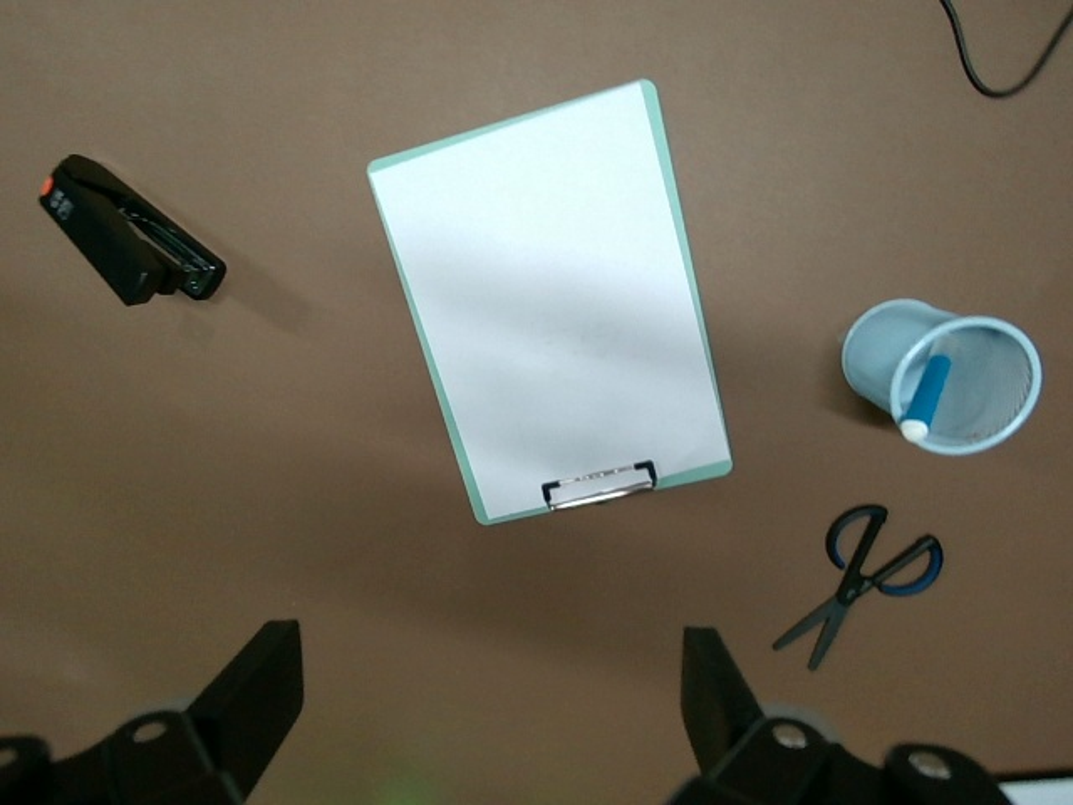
**Question:** Test: the clipboard at 550,301 width greater than 0.4 m?
**Answer:** no

**Question:** Do you think the clipboard at 550,301 or the blue marker at 924,396 is closer to the camera?
**Answer:** the blue marker

**Question:** The black stapler at 126,250 to the clipboard at 550,301, how far? (in metres)
**Answer:** ~0.302 m

